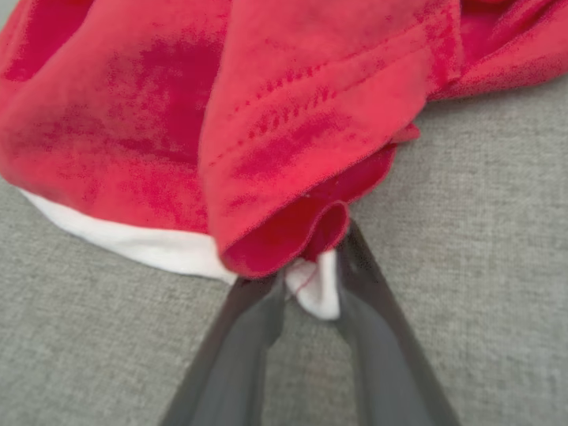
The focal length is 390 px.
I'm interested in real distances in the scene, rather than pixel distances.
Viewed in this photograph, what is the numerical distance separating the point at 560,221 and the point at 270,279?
0.069 meters

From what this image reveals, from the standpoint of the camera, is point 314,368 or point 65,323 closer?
point 314,368

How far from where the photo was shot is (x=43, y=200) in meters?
0.125

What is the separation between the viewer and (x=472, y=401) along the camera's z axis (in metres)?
0.075

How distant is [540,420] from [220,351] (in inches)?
2.37

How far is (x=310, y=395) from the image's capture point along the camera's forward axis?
8.3cm

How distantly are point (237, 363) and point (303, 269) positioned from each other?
0.028 meters

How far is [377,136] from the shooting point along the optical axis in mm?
77

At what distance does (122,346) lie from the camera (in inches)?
3.93

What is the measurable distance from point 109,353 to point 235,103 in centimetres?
7.2

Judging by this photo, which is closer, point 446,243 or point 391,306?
point 391,306

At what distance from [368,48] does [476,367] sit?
2.72 inches

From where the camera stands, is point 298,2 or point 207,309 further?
point 207,309

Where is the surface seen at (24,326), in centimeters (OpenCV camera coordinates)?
(-7.3, 3.2, 11.1)

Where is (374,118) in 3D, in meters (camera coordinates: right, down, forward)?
(0.018, -0.019, 0.077)

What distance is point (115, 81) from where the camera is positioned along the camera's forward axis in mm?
95

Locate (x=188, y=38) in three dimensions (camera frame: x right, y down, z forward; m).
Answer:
(-0.022, -0.040, 0.087)

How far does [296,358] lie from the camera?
3.43 inches

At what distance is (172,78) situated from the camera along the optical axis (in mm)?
93

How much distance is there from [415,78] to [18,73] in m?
0.129

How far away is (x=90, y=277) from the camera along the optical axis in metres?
0.114
